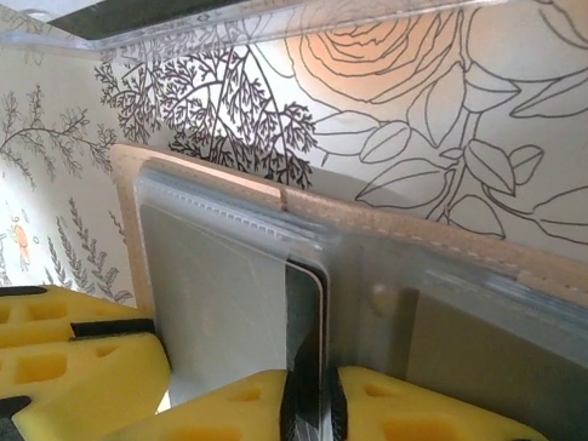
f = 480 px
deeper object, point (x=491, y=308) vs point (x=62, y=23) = point (x=62, y=23)
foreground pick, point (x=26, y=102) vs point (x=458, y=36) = point (x=458, y=36)
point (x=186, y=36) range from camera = 10.1 centimetres
